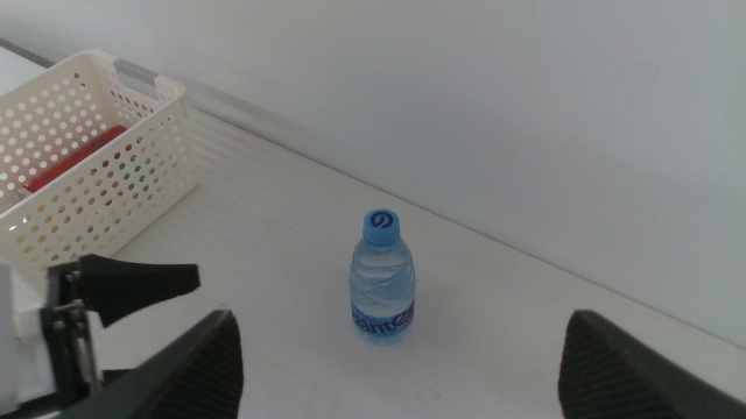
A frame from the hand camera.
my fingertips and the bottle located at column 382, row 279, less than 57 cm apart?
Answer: Yep.
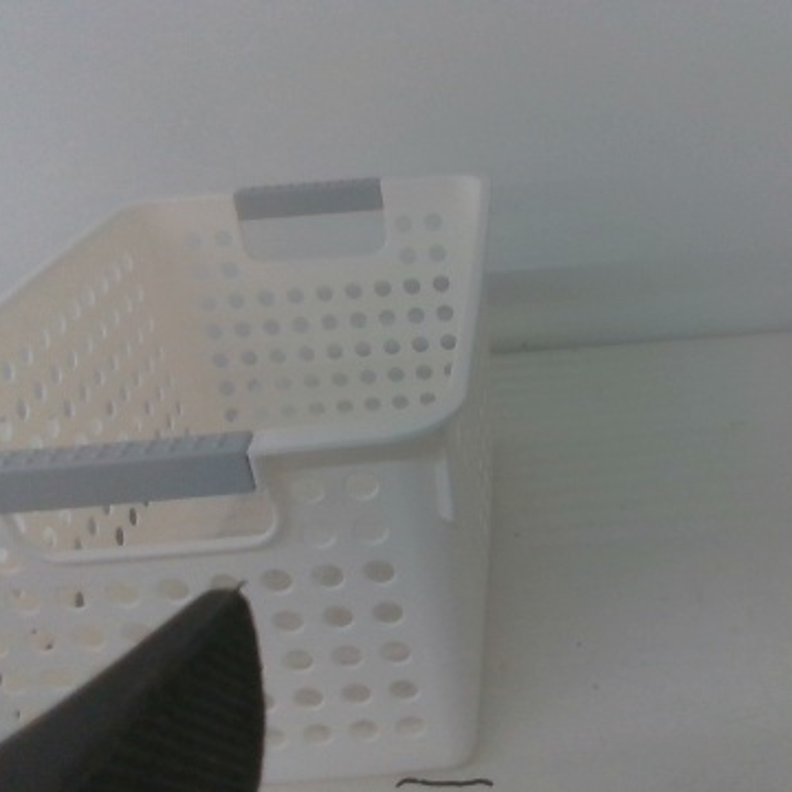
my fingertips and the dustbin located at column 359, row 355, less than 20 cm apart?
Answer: Nope.
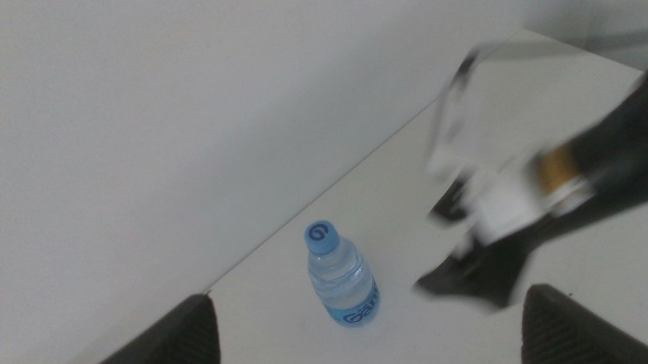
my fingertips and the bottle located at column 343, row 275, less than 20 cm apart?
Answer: Nope.
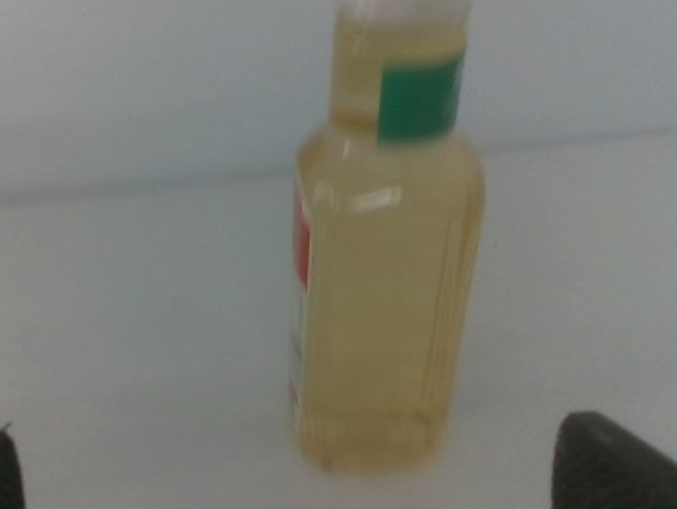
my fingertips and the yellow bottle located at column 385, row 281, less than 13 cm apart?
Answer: Nope.
